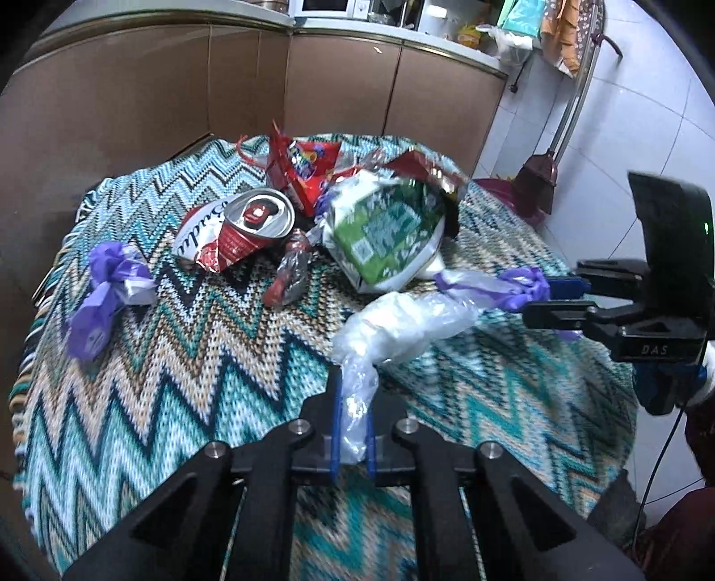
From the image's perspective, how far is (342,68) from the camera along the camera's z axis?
0.82 meters

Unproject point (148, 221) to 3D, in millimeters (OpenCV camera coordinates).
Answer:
(-217, -85, 221)

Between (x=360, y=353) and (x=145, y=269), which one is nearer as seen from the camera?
(x=360, y=353)

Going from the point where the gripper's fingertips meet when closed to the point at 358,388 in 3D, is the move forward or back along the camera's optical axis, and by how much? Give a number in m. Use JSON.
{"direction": "back", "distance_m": 0.029}

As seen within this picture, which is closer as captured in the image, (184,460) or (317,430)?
(317,430)

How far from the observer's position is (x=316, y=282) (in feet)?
0.67

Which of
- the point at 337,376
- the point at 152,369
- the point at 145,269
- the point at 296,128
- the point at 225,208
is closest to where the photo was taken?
the point at 337,376

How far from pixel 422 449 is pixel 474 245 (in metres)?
0.25

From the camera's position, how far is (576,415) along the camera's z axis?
15.9 cm

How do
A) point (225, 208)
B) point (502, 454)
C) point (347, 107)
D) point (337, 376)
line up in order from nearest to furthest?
point (502, 454)
point (337, 376)
point (225, 208)
point (347, 107)

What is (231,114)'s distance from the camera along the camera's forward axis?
597 millimetres

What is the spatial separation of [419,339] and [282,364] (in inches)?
3.27

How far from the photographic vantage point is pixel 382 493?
0.12 metres

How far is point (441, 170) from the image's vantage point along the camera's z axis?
20.5 cm

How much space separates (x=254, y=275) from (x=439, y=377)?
152 millimetres

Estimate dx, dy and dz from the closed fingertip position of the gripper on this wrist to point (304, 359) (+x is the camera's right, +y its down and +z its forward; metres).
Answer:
(-0.030, 0.001, 0.032)

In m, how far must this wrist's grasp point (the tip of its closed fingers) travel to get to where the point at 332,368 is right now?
0.02

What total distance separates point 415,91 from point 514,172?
0.52 m

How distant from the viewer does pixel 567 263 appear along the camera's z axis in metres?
0.65

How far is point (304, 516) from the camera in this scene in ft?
0.35

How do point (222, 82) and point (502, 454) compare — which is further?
point (222, 82)

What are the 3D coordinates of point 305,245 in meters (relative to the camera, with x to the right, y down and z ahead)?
(-0.036, -0.041, 0.196)

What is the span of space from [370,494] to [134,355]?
0.17 meters

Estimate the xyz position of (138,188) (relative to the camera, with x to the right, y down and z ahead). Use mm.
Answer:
(-288, -150, 258)

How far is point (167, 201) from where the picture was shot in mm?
246

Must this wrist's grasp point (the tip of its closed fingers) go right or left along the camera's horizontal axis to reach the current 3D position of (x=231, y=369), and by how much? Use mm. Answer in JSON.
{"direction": "left", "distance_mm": 73}

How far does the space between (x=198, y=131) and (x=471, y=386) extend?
2.350 feet
